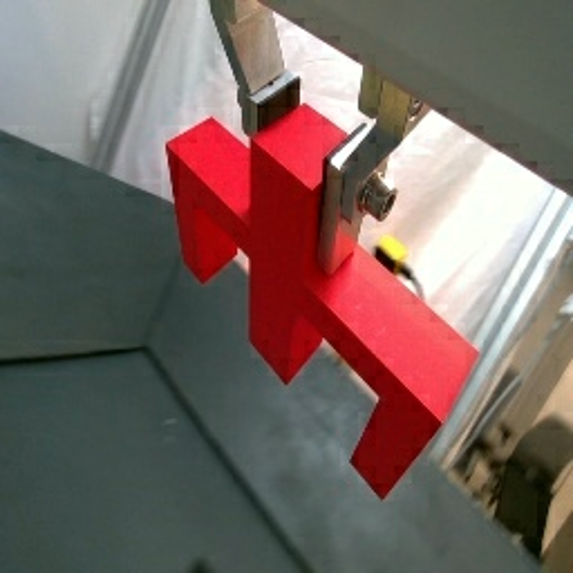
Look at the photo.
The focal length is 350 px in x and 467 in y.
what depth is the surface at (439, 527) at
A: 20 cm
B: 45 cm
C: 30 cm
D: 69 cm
B: 45 cm

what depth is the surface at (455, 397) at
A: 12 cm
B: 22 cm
A: 12 cm

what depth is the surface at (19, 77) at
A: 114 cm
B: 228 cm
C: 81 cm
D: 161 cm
C: 81 cm

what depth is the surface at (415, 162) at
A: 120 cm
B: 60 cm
B: 60 cm

